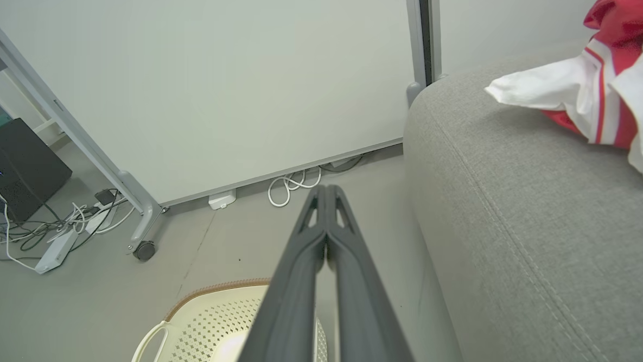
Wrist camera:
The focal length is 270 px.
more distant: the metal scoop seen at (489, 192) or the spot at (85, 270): Not in the image
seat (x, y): (526, 218)
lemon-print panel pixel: Not found
